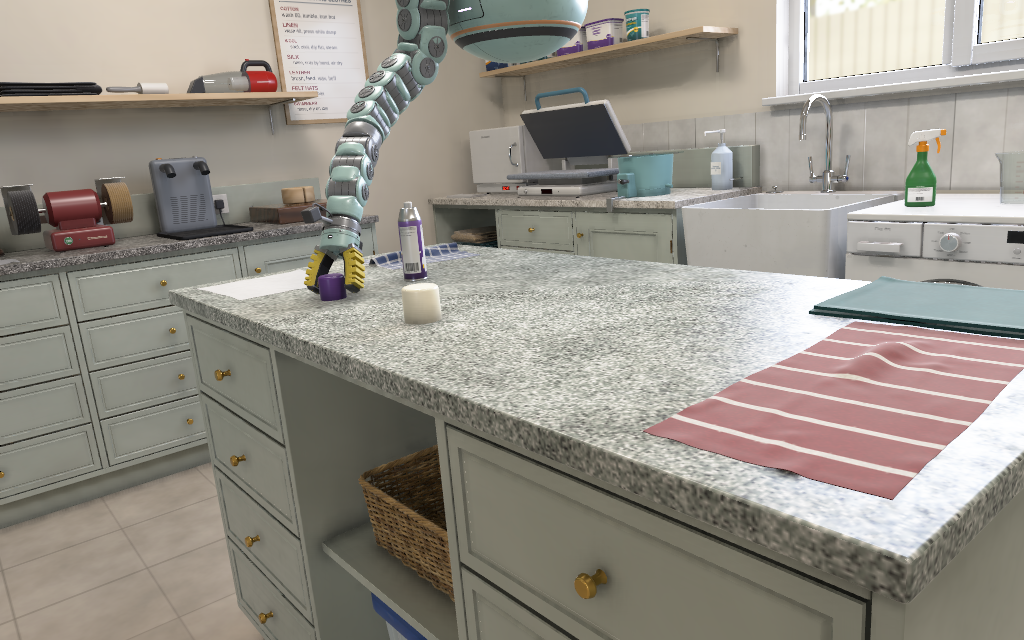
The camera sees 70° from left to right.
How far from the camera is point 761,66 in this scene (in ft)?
9.619

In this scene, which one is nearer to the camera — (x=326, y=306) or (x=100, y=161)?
(x=326, y=306)

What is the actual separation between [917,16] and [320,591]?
4.347 m

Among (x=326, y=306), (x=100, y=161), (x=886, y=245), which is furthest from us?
(x=100, y=161)

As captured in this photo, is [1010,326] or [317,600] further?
[317,600]

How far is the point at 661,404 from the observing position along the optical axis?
26.60 inches

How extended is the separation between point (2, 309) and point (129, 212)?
22.40 inches

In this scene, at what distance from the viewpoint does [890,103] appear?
2.583 meters

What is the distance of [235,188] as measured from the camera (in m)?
3.244

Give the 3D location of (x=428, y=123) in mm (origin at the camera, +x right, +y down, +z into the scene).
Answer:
(-448, -1054, 3899)

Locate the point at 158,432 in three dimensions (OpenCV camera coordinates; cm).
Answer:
(-131.1, 41.7, 269.7)

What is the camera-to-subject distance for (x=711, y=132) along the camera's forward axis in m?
2.928

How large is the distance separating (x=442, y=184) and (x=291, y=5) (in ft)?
3.783

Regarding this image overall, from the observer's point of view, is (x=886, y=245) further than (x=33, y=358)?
No

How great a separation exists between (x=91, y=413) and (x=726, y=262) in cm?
228.4

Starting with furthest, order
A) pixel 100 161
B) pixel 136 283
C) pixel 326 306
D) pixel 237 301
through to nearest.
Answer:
pixel 100 161
pixel 136 283
pixel 237 301
pixel 326 306

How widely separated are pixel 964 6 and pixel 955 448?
2477 mm

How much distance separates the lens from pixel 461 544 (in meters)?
0.841

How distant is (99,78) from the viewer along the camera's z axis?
2.909 m

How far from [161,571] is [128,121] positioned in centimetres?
186.6

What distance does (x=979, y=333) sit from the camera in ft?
2.645

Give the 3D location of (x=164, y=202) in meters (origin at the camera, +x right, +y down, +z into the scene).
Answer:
(-1.395, -0.472, 2.919)

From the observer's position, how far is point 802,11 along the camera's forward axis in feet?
9.386
